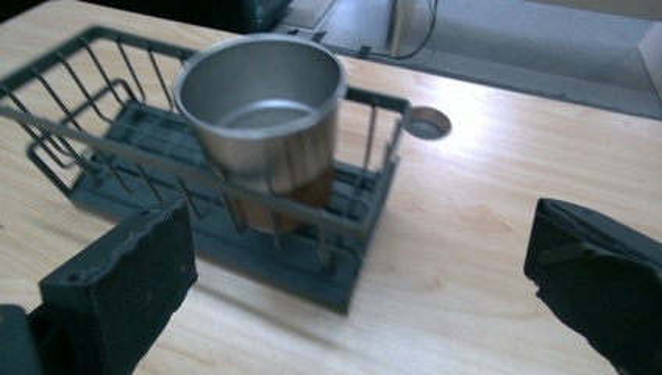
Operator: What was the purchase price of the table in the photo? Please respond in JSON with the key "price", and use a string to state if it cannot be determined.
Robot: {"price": "cannot be determined from the photo"}
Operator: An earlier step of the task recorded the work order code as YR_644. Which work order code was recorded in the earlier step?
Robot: The recorded work order code was YR_644.
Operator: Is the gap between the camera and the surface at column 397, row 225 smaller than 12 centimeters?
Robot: no
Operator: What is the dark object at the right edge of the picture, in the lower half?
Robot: A gripper jaw
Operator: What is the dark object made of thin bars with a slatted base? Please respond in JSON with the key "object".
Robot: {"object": "wire rack"}
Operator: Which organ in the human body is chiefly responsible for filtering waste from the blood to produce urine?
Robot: The kidneys filter waste from the blood to produce urine.
